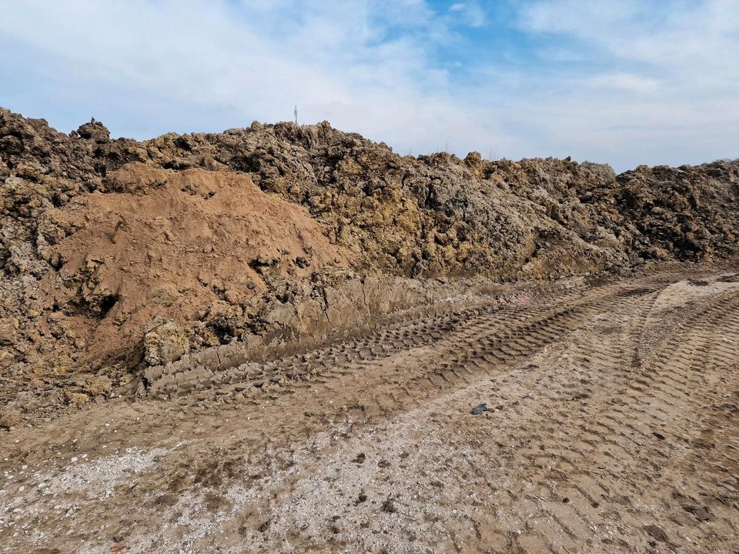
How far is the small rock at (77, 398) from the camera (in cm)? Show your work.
Endpoints: (64, 397), (90, 400)
True span ≈ 32.3 cm
Apparent span = √((90 - 64)² + (400 - 397)²) = 26 px
Focal length ≈ 380 px
Distance = focal length × true span / apparent span = 380 × 32.3 / 26 = 472.1 cm
